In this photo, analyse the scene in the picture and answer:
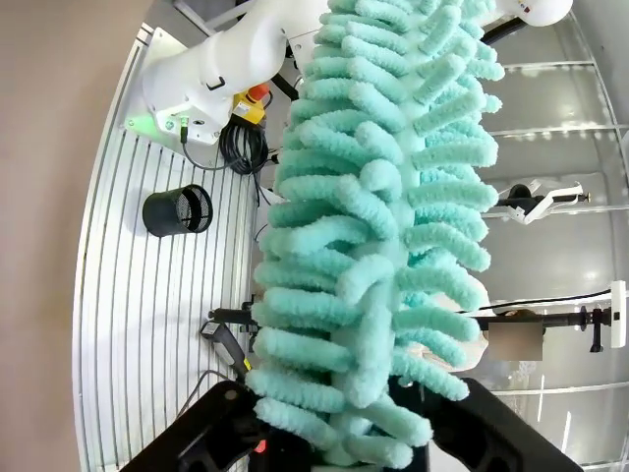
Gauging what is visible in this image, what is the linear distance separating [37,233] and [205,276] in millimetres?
300

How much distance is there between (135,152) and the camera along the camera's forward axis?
17.02 inches

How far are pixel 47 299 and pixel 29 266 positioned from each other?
0.131ft

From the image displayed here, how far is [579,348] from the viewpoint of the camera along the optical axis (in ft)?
6.234

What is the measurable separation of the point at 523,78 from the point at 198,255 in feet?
8.849

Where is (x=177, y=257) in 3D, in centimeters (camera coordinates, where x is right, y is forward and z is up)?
(-21.8, 50.8, -0.9)

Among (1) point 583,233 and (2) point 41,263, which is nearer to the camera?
(2) point 41,263

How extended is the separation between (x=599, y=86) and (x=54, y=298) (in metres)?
3.242

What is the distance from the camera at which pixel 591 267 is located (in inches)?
75.29

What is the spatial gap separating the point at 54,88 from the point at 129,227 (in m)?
0.211

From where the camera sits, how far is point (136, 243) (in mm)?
441

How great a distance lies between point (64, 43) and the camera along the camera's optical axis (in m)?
0.291

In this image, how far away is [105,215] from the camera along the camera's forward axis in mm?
390

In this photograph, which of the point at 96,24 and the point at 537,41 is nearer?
the point at 96,24

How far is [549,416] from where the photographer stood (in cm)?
192.8

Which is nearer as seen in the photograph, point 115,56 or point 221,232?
point 115,56

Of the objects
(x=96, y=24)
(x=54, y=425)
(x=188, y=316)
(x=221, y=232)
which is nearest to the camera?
(x=54, y=425)

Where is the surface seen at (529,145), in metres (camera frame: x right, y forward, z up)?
(1.465, 2.125, 0.746)

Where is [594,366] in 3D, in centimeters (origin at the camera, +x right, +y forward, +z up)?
(188.1, 183.8, -79.2)

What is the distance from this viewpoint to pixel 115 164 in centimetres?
40.1

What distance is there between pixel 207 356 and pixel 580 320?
53.6 cm

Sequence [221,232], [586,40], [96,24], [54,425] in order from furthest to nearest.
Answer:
1. [586,40]
2. [221,232]
3. [96,24]
4. [54,425]

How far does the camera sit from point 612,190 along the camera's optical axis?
1876mm
